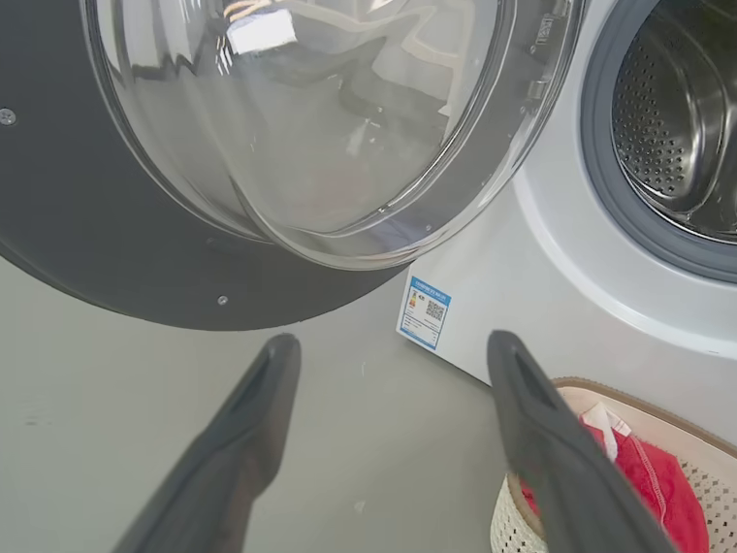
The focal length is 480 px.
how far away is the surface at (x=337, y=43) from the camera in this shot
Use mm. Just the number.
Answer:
300
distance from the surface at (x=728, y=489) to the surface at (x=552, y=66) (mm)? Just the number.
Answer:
536
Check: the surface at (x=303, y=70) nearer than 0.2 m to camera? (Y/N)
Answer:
N
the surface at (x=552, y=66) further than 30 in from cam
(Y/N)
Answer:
N
